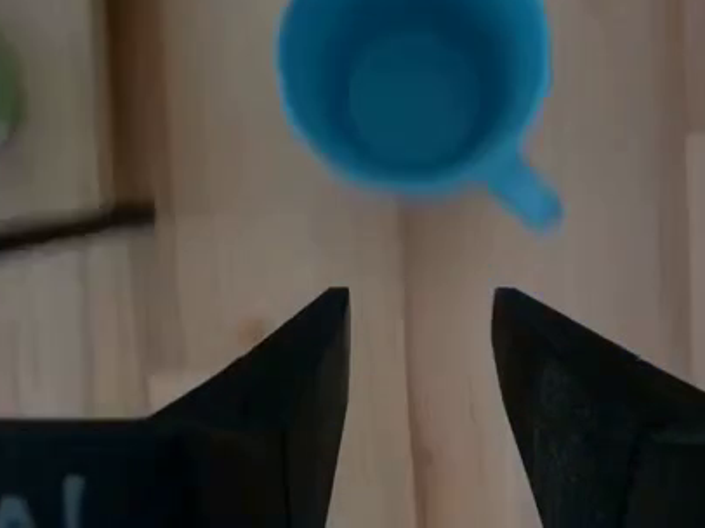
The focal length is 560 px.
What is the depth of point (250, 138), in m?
0.276
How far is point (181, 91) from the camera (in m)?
0.277
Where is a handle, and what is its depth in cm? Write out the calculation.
Position in the image: (525, 195)
Edge pixels: (512, 211), (543, 180)
Size in the image = sqrt((543 - 512)^2 + (211 - 180)^2) = 44 px
Real size ≈ 1.5 cm
Depth = focal length * real size / size in the image = 560 * 1.5 / 44 = 19.1 cm
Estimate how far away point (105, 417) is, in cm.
29.2
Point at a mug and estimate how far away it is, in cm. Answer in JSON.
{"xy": [414, 44], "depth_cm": 26.1}
